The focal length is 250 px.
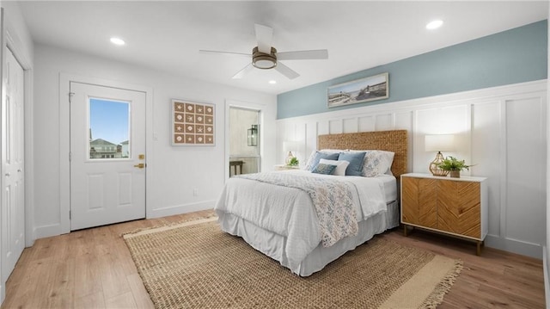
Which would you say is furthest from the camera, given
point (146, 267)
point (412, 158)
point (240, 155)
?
point (240, 155)

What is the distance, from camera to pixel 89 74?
11.3 ft

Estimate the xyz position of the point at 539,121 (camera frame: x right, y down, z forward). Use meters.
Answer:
(2.72, -0.34, 2.53)

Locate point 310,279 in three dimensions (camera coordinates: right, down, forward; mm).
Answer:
(303, 1059, 2088)

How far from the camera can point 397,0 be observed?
7.14 feet

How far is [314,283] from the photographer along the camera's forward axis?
2023 millimetres

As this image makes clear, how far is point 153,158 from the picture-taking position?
4.02 metres

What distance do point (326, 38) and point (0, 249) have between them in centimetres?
348

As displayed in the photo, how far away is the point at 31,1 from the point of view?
2.18m

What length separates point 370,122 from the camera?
4004 millimetres

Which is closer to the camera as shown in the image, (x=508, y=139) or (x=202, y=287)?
(x=202, y=287)

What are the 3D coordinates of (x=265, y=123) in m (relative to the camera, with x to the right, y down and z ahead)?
(-0.21, -0.70, 5.58)

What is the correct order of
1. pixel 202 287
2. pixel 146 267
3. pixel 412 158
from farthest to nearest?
pixel 412 158 > pixel 146 267 > pixel 202 287

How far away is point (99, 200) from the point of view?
139 inches

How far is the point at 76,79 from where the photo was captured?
3338 millimetres

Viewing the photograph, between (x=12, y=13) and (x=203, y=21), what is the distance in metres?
1.56

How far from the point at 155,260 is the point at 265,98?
4006 mm

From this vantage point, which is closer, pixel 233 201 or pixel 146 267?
pixel 146 267

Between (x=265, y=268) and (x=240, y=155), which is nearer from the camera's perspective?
(x=265, y=268)

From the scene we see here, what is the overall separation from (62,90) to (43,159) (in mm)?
922

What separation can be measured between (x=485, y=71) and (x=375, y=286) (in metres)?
2.76

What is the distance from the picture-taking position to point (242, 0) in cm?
219

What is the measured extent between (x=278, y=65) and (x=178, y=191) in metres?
2.80
